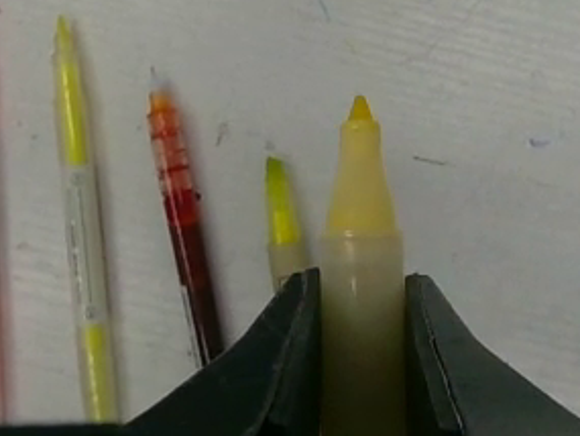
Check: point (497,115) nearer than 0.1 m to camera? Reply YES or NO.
NO
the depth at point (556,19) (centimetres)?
Approx. 22.5 cm
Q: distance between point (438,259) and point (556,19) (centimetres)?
Approx. 7.9 cm
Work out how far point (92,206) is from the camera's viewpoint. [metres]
Approx. 0.248 m
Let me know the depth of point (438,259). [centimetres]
Approx. 23.8 cm
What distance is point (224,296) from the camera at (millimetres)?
Approx. 250 mm
